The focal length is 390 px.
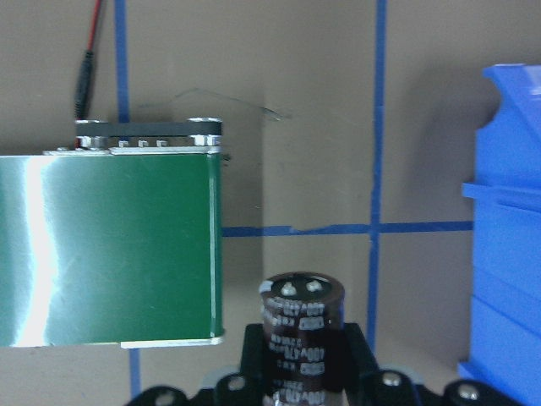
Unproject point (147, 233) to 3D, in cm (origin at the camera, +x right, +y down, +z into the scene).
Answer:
(-9.8, 2.6, 29.8)

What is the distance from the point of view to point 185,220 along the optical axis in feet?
0.981

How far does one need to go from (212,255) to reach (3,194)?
160 millimetres

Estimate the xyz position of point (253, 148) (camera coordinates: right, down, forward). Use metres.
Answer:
(-0.021, -0.048, 0.362)

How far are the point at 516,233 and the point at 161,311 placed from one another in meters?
0.299

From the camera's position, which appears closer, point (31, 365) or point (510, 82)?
point (510, 82)

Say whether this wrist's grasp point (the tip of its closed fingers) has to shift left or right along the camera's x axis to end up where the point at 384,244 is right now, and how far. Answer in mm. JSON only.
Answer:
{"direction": "right", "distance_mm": 96}

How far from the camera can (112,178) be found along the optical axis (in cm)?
29.1

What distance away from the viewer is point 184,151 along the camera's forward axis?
293mm

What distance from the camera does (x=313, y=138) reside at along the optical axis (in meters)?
0.366

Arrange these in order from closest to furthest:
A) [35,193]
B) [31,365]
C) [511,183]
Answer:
1. [35,193]
2. [511,183]
3. [31,365]

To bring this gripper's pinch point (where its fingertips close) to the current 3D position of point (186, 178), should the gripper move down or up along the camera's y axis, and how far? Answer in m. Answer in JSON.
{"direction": "up", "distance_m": 0.076}

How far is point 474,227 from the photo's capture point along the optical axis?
385mm

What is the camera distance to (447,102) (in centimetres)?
37.1

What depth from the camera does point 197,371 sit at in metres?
0.386

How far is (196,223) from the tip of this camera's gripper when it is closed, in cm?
16.3

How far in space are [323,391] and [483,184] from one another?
11.92 inches

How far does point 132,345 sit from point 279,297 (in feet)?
0.723

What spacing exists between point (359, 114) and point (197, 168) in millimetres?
166

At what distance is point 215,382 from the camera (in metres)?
0.112

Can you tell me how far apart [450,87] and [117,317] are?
35.5cm

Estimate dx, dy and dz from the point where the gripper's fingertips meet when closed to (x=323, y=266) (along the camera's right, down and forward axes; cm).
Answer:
(3.6, 0.5, 22.2)

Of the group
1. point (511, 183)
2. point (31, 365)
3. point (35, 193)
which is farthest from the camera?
point (31, 365)

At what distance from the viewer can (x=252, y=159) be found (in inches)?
14.30

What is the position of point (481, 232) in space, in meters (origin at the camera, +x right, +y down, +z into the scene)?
(0.197, 0.030, 0.374)

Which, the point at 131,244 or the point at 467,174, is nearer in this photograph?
the point at 131,244

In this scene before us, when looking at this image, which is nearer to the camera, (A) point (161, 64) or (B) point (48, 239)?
(B) point (48, 239)
